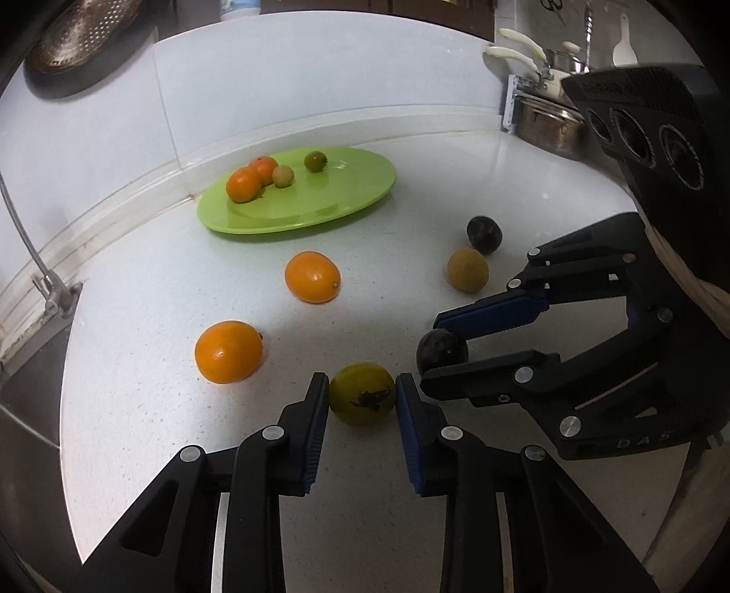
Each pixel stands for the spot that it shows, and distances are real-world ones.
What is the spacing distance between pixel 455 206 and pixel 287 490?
0.27 metres

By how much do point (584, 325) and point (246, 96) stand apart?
1.493 ft

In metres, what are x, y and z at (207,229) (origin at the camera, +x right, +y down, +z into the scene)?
(-0.160, -0.083, 0.251)

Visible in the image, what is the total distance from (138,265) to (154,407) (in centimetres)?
17.9

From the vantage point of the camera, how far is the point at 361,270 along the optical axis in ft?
0.64

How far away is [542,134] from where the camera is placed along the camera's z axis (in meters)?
0.45

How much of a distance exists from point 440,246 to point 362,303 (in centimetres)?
8.5

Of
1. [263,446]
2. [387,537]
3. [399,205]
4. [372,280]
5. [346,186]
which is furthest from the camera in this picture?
[346,186]

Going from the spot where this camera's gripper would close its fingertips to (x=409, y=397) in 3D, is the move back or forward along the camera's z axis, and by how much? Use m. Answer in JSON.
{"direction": "back", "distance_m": 0.032}

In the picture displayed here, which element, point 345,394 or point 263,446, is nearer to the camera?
point 263,446

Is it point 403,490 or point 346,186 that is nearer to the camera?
point 403,490

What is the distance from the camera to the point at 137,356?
0.15 metres

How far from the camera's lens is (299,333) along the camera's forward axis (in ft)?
0.53

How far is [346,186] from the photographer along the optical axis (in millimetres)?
279

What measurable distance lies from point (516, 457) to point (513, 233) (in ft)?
0.72

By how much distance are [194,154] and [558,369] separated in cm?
43.4

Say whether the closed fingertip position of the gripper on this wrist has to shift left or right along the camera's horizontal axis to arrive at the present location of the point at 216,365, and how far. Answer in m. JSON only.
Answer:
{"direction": "left", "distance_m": 0.070}

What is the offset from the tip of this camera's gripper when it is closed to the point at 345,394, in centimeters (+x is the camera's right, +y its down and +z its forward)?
(-0.6, -0.1, -2.2)

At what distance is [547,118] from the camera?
1.350 feet

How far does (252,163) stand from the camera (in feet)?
0.91

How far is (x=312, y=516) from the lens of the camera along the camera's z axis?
9.6cm

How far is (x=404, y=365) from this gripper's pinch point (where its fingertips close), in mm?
28

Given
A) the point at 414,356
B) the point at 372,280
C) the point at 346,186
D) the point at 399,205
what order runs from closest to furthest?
the point at 414,356, the point at 372,280, the point at 399,205, the point at 346,186

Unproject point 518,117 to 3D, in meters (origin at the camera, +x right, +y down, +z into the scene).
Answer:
(0.382, -0.472, 0.486)

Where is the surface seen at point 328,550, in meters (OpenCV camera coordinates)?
(-0.014, 0.102, 0.085)

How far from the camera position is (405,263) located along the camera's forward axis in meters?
0.20
